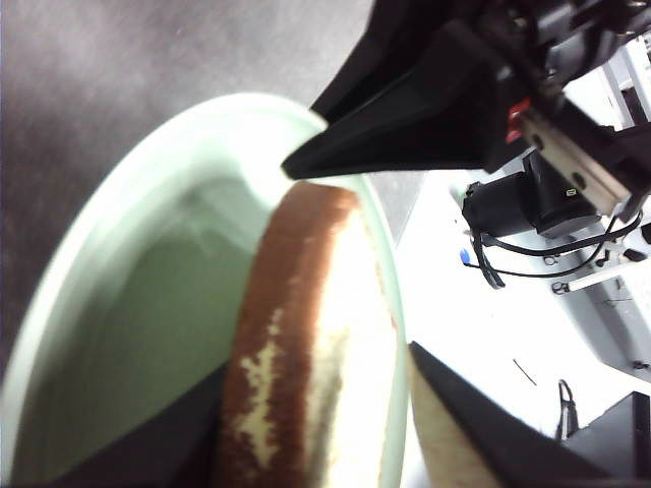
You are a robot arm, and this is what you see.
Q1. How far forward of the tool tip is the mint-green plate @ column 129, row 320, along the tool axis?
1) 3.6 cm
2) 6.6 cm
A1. 1

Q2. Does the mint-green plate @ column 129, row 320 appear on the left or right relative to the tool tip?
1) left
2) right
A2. 1

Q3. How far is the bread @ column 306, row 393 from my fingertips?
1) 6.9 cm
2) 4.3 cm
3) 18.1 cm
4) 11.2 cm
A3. 2

